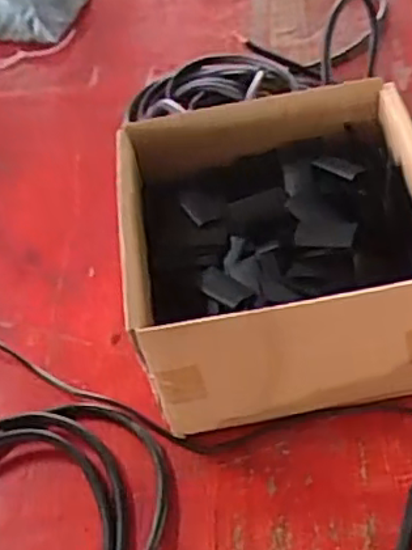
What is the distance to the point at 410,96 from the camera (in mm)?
1097

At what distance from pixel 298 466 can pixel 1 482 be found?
1.004 ft

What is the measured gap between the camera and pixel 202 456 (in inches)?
29.50

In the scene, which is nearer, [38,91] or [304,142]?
[304,142]

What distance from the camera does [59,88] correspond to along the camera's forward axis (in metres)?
1.25

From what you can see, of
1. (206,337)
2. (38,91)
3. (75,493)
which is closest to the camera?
(206,337)

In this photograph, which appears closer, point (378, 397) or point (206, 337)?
point (206, 337)

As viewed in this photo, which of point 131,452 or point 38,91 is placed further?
point 38,91

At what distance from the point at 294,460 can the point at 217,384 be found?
0.409 ft

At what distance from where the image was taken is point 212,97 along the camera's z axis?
110.1cm

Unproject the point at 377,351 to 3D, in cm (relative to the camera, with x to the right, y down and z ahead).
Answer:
(16.1, 7.1, 67.4)

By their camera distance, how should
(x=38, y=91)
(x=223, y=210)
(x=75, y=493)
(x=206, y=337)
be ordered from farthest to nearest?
(x=38, y=91) → (x=223, y=210) → (x=75, y=493) → (x=206, y=337)

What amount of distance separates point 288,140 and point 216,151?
8.4 centimetres

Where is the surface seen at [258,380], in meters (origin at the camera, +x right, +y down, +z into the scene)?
(0.050, 0.100, 0.688)

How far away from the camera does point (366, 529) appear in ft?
2.19

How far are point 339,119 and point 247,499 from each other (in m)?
0.44

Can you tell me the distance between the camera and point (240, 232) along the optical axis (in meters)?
0.81

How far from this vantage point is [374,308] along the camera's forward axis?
0.64 m

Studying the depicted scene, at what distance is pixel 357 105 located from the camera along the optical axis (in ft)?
2.79

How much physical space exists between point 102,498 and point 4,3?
882mm

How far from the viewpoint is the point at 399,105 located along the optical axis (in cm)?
83.3

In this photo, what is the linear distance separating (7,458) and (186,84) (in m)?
0.60

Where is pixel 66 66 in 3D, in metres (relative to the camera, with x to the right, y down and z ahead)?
(-0.220, -0.327, 1.255)
